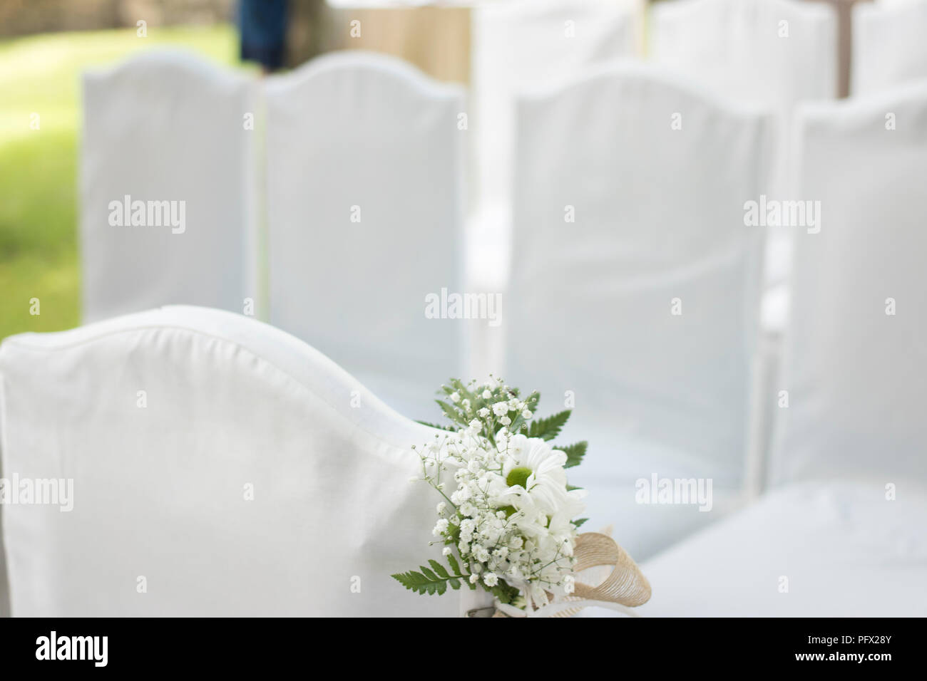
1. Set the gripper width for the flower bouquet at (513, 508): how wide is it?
Just about 16.4 cm.
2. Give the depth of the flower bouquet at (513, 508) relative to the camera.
I'd estimate 105.8 cm.
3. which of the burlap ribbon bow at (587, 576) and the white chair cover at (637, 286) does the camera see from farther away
I think the white chair cover.
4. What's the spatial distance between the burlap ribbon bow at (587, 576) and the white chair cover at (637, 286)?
Approximately 95.1 cm.
